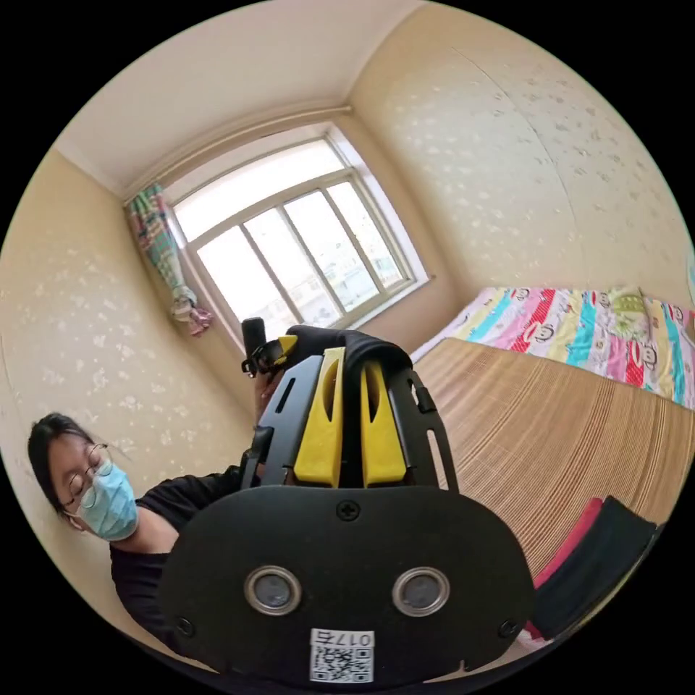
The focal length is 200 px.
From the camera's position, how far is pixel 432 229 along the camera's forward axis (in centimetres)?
180.9

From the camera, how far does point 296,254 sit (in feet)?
5.861

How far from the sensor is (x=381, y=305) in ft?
6.343

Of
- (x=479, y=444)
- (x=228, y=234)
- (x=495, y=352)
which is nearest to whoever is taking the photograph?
(x=479, y=444)

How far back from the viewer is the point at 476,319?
4.524 ft

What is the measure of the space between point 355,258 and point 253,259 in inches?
39.91

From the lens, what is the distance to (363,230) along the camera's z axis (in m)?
1.938

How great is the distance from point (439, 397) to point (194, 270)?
86.66 inches

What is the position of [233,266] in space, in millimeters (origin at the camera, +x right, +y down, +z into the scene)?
(-1092, -833, 1639)

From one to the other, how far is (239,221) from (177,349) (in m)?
1.334

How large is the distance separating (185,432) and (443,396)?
1436mm

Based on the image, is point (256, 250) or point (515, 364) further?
point (256, 250)

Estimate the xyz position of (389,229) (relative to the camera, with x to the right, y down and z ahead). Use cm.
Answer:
(44.6, -135.6, 193.7)

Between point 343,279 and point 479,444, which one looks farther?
point 343,279

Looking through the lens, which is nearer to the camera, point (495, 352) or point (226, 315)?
point (495, 352)

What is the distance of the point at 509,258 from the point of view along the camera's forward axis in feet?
4.201

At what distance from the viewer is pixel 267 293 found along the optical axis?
176.3 centimetres

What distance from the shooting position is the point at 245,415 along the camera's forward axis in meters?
1.610

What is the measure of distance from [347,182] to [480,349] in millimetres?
2189

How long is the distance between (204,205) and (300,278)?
1.355m

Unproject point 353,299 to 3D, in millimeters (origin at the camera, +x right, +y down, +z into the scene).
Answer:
(48, -559, 1995)

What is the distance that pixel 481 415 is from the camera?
0.771 m

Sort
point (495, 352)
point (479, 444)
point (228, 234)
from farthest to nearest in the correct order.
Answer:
point (228, 234)
point (495, 352)
point (479, 444)
